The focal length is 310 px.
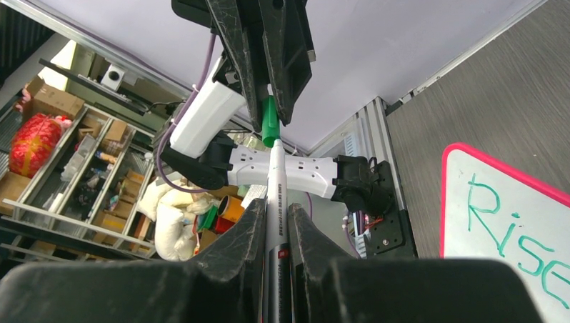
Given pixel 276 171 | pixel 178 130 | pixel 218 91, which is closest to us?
pixel 276 171

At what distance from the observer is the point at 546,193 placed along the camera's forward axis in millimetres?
205

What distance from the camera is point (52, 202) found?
324.4 centimetres

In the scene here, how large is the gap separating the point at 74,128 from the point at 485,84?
13.725 ft

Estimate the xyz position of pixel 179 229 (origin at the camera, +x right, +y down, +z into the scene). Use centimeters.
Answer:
(-102.7, 66.0, 299.6)

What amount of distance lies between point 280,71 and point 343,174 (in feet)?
1.26

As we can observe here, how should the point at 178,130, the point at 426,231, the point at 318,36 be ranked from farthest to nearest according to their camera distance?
the point at 318,36, the point at 426,231, the point at 178,130

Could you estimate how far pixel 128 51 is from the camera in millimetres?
744

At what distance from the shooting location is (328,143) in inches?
35.79

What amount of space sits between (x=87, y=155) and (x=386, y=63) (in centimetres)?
380.1

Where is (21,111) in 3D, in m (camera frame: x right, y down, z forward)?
(-2.963, -0.559, 3.446)

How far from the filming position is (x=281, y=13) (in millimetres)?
209

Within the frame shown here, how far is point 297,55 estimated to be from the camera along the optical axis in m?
0.24

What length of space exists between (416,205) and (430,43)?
1.229 feet

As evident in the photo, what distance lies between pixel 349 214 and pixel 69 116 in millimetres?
4092

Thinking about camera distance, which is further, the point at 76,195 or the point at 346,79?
the point at 76,195

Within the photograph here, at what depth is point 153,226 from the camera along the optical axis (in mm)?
3603

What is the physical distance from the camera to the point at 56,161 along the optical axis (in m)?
3.39

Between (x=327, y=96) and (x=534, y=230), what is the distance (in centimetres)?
64.4

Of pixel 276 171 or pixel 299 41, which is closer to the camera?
pixel 276 171

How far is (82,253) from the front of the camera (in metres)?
3.39

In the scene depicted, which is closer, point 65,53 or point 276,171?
point 276,171

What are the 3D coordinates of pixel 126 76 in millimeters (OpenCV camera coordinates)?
(-397, -212, 773)
